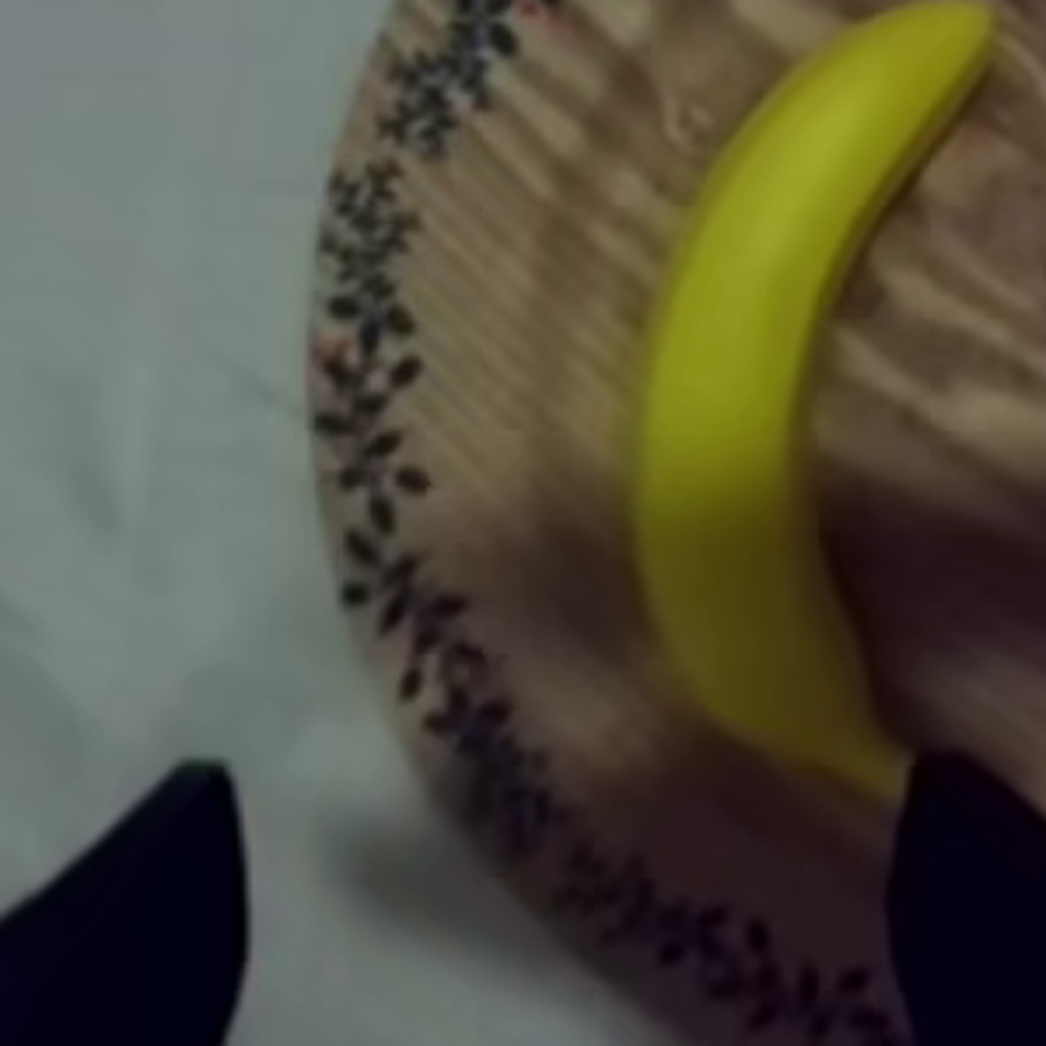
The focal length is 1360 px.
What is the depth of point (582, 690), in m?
0.310
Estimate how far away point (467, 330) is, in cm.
30.7
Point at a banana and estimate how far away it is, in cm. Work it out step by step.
Location: (781, 428)
Opposite edges: (755, 745), (838, 36)
Size in pixels = √((838 − 755)² + (745 − 36)²) = 714 px
Real size ≈ 15.0 cm
Depth = focal length × real size / size in pixels = 1360 × 15.0 / 714 = 28.6 cm
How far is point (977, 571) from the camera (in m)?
0.276
